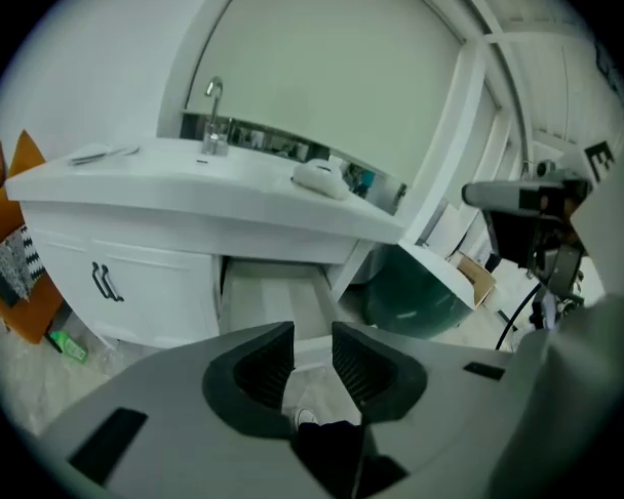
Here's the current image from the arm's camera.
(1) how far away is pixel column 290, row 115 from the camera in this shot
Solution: I'd say 24.0 in.
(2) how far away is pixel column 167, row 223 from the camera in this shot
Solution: I'd say 7.6 in.
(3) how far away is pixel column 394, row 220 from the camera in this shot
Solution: I'd say 11.4 in.
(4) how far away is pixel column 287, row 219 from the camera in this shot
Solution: I'd say 8.6 in.
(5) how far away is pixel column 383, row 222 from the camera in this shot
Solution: I'd say 10.8 in.
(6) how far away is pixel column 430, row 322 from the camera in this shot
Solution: I'd say 21.0 in.
